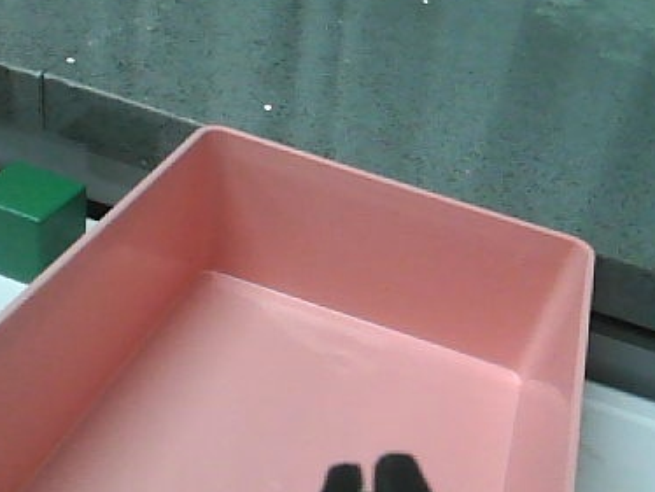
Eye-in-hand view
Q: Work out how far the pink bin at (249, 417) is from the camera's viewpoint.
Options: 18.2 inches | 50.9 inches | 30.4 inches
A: 18.2 inches
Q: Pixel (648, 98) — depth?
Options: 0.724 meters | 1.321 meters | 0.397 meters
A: 0.724 meters
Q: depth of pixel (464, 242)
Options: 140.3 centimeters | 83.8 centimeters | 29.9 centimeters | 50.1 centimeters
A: 50.1 centimeters
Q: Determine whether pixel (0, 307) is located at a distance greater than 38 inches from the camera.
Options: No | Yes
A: No
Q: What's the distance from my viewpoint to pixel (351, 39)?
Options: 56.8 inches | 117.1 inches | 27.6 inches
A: 27.6 inches
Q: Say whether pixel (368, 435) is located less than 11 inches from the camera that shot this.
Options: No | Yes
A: No
